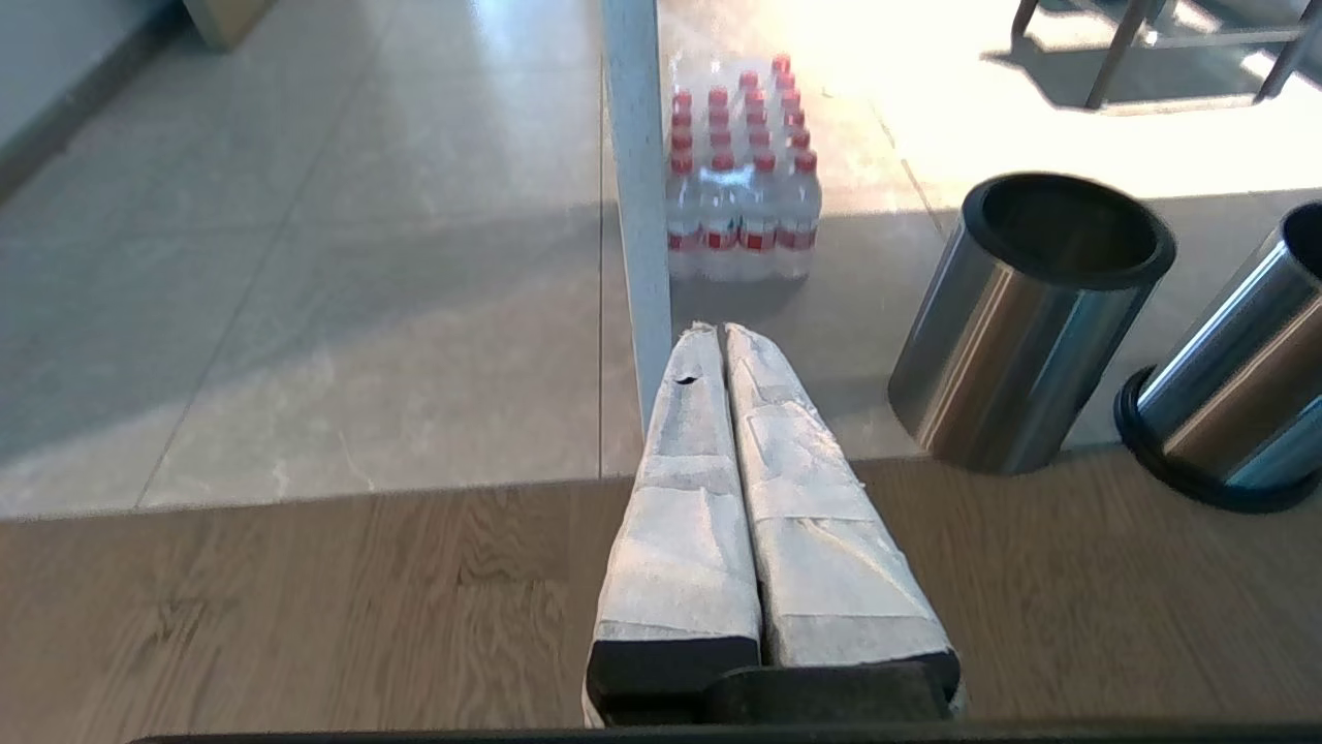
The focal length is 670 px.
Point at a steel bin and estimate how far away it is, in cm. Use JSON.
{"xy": [1018, 320], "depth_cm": 70.8}
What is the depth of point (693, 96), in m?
1.14
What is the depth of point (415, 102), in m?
1.62
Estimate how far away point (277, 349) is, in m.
1.08
